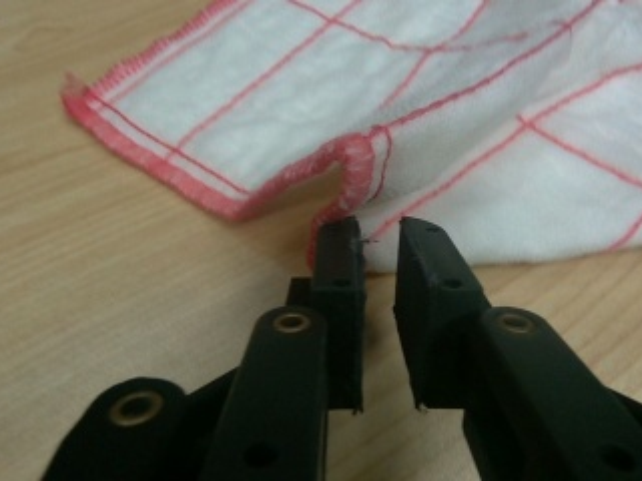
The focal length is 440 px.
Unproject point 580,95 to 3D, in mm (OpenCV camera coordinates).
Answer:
(95, -53, 154)

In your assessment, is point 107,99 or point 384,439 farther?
point 107,99

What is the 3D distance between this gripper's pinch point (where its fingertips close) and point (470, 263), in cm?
3.2

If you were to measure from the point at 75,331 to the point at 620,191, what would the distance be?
0.552ft

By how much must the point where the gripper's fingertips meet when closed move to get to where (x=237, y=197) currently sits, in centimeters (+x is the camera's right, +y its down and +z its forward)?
(-4.0, -2.1, 2.4)

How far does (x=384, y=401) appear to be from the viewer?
108 millimetres

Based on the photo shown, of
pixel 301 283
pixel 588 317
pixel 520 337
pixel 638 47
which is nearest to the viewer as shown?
pixel 520 337

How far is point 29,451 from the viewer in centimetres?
10.5

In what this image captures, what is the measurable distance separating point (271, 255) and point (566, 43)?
0.434ft

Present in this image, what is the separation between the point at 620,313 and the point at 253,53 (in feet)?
0.499

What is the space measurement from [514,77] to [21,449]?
0.176m

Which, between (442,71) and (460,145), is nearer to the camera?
(460,145)

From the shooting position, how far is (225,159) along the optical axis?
0.144 meters

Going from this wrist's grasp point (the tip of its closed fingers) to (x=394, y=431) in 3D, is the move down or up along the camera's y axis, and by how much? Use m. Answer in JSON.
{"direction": "down", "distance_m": 0.039}

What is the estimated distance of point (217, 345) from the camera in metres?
0.116

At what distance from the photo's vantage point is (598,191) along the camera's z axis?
136 mm

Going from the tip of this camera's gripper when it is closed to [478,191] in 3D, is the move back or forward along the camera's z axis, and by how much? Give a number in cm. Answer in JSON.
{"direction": "forward", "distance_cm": 2.2}

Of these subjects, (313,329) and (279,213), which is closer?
(313,329)

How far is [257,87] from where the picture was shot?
0.160 metres

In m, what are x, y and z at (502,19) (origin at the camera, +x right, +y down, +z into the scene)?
(0.072, -0.088, 0.170)

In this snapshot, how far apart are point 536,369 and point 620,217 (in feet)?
0.329

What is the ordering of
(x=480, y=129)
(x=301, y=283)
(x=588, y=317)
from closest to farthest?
(x=301, y=283) → (x=588, y=317) → (x=480, y=129)

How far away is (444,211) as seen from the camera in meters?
0.125

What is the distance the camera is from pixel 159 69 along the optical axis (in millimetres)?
164

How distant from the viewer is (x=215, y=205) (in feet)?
0.444

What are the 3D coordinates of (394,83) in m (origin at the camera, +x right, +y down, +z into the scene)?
(0.027, -0.058, 0.159)
